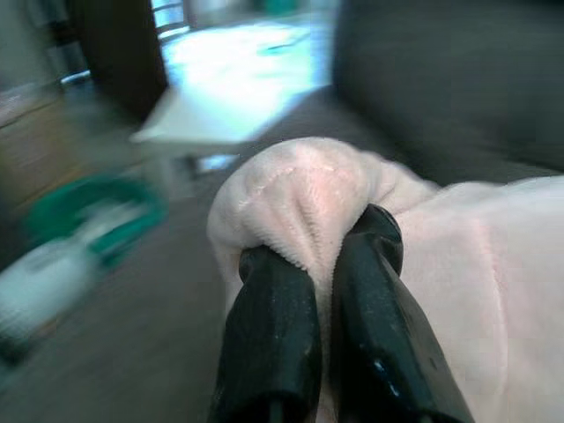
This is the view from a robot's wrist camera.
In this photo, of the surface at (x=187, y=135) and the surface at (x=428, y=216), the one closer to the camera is the surface at (x=428, y=216).
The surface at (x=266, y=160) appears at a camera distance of 81 mm.
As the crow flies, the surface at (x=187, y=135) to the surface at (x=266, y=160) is 878 mm.
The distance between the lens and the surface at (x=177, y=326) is 284 mm.
